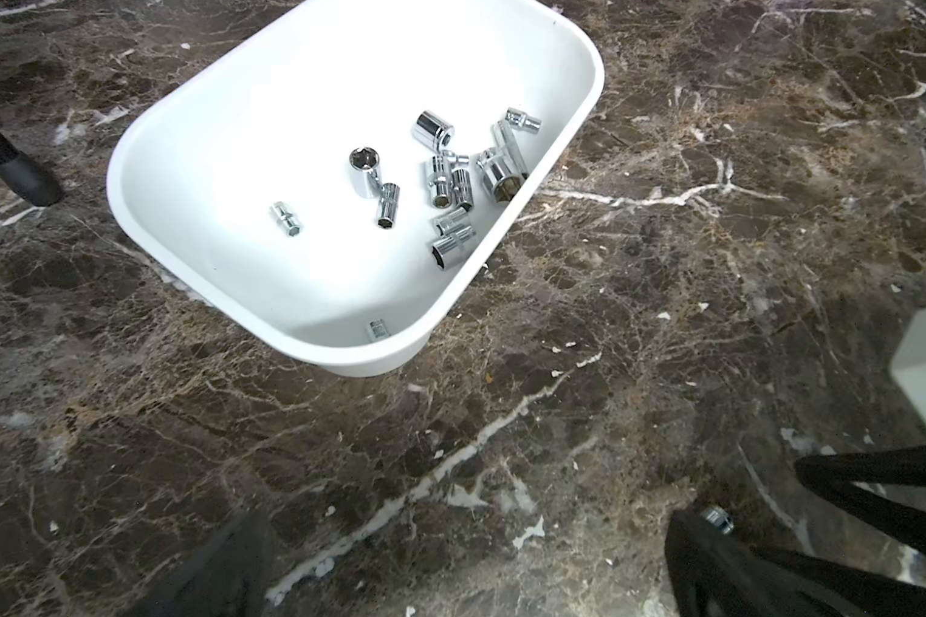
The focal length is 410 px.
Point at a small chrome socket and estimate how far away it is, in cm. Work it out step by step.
Location: (389, 192)
Endpoints: (385, 228), (390, 183)
Apparent size = sqrt((390 - 385)^2 + (228 - 183)^2) = 45 px
Physical size ≈ 2.7 cm
Distance from the camera = focal length * physical size / apparent size = 410 * 2.7 / 45 = 24.6 cm
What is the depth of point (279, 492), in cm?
19.0
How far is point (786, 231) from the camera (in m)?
0.29
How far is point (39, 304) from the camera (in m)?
0.21
